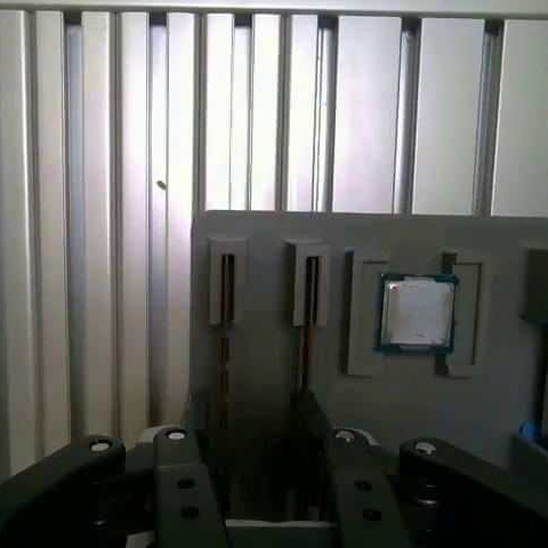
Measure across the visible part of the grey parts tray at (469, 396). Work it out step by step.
Physical span: about 17.1 cm
Opposite edges: (192, 331), (543, 343)
Span in the image = sqrt((543 - 192)^2 + (343 - 331)^2) = 351 px
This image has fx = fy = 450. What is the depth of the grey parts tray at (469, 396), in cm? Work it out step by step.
Distance from the camera = focal length * physical span / span in the image = 450 * 17.1 / 351 = 21.9 cm
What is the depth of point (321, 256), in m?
0.199
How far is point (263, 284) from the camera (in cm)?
21.2
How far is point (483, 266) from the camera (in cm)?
20.5
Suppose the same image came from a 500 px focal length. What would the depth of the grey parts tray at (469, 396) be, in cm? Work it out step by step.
Distance from the camera = focal length * physical span / span in the image = 500 * 17.1 / 351 = 24.4 cm
